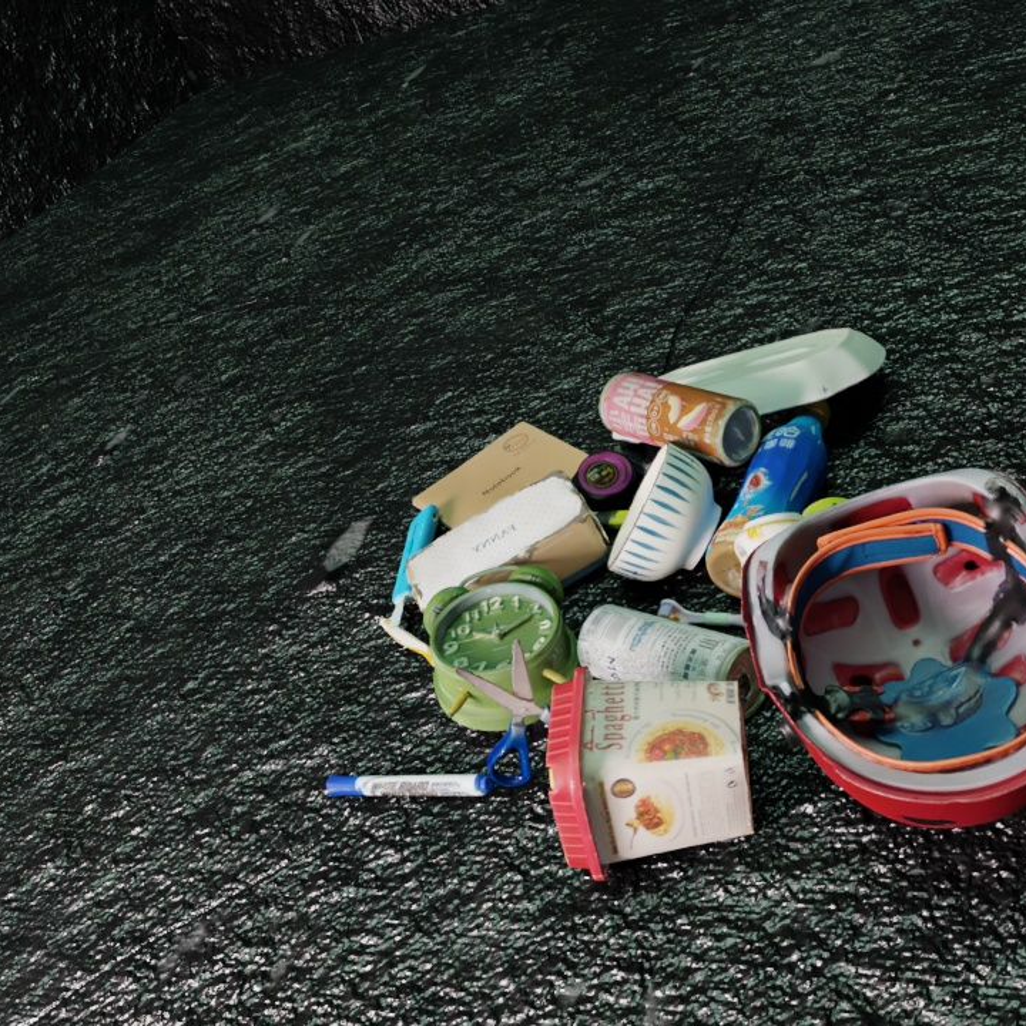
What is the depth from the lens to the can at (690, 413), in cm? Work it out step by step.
Edge pixels: (600, 398), (760, 439)
Actual span parallel to the image plane ≈ 14.2 cm
Span in pixels = sqrt((760 - 600)^2 + (439 - 398)^2) = 165 px
Focal length ≈ 1310 px
Depth = focal length * actual span / span in pixels = 1310 * 14.2 / 165 = 112.7 cm
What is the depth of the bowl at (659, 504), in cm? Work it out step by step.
Edge pixels: (689, 452), (625, 577)
Actual span parallel to the image plane ≈ 11.7 cm
Span in pixels = sqrt((689 - 625)^2 + (577 - 452)^2) = 140 px
Depth = focal length * actual span / span in pixels = 1310 * 11.7 / 140 = 109.5 cm
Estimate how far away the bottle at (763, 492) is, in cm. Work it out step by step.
Edge pixels: (827, 404), (720, 588)
Actual span parallel to the image plane ≈ 17.7 cm
Span in pixels = sqrt((827 - 720)^2 + (588 - 404)^2) = 213 px
Depth = focal length * actual span / span in pixels = 1310 * 17.7 / 213 = 108.9 cm
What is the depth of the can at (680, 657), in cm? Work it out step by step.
Edge pixels: (578, 635), (758, 681)
Actual span parallel to the image plane ≈ 13.8 cm
Span in pixels = sqrt((758 - 578)^2 + (681 - 635)^2) = 186 px
Depth = focal length * actual span / span in pixels = 1310 * 13.8 / 186 = 97.2 cm
